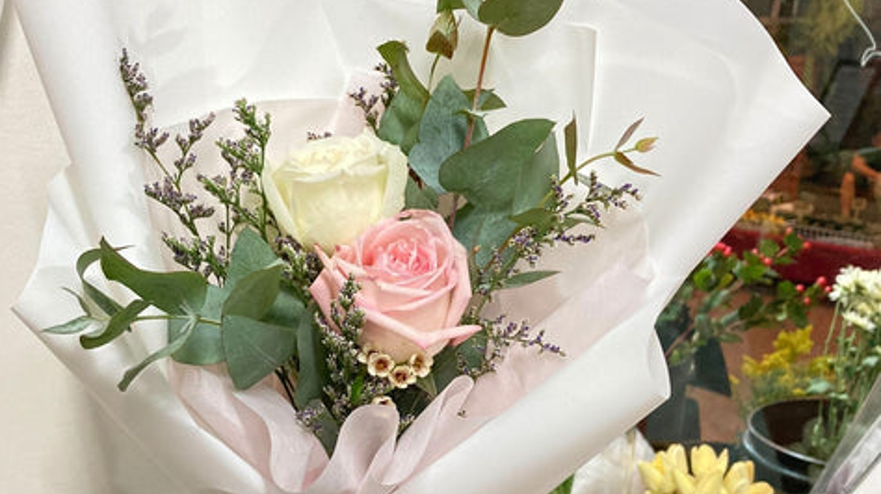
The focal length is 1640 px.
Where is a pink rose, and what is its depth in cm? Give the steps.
Location: (402, 285)
Opposite edges: (318, 247), (476, 331)
Size in pixels = √((476 − 318)² + (331 − 247)²) = 179 px
Real size ≈ 6.9 cm
Depth = focal length × real size ÷ size in pixels = 1640 × 6.9 ÷ 179 = 63.2 cm
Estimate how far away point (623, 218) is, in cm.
70.0
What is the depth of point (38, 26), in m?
0.66
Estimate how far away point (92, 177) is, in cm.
67.7
